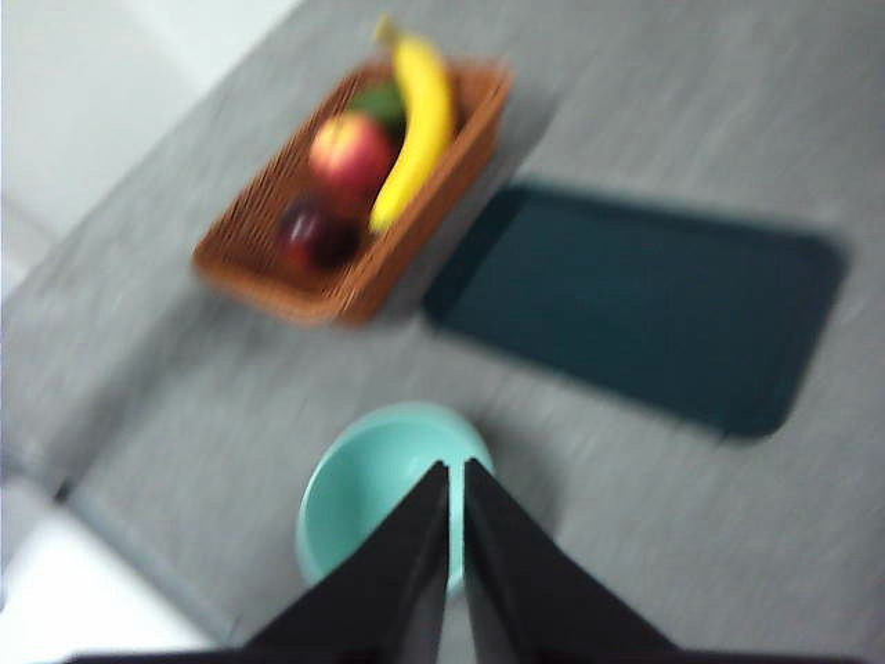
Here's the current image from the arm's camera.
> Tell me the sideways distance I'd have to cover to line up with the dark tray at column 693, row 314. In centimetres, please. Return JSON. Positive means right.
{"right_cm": 15.7}
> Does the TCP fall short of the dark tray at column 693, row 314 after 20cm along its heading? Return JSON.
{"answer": true}
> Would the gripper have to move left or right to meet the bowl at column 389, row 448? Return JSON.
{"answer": "left"}
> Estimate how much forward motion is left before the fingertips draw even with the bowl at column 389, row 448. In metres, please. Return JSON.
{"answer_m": 0.244}
